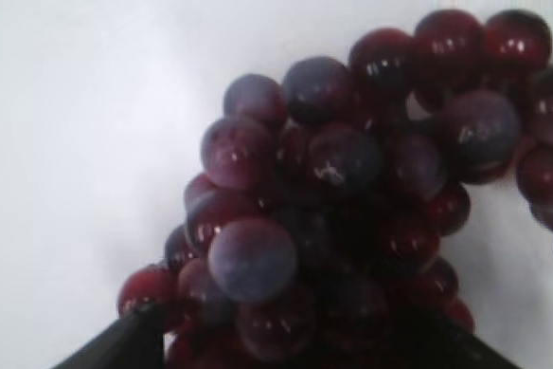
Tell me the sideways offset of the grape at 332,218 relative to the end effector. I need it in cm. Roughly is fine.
Right: 1 cm
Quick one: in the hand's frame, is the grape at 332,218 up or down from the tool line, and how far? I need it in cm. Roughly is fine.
Up: 3 cm
